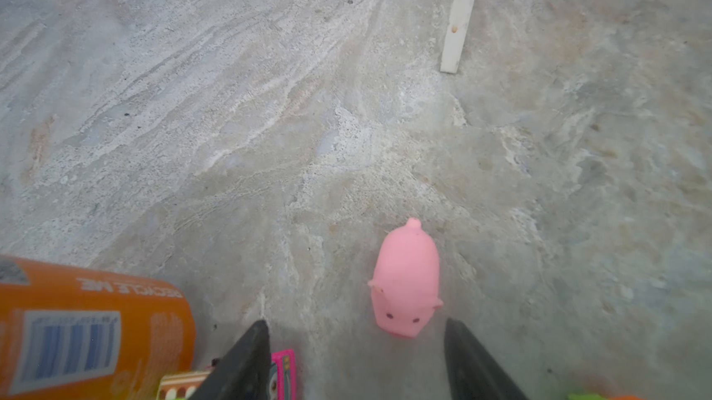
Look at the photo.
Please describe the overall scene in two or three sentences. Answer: A small pink toy resembling a pig lies on a mottled grey surface in front of a dark gripper. An orange cylindrical object with pale markings is at the left, next to a partly hidden multicoloured item. A thin, light-coloured strip is visible at the top, and something green and orange appears at the lower right edge.
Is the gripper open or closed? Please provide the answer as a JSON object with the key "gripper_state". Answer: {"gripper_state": "open"}
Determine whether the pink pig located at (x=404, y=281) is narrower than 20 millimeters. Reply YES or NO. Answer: NO
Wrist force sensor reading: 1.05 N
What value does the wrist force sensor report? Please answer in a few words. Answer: 1.05 N
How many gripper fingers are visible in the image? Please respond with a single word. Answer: Two
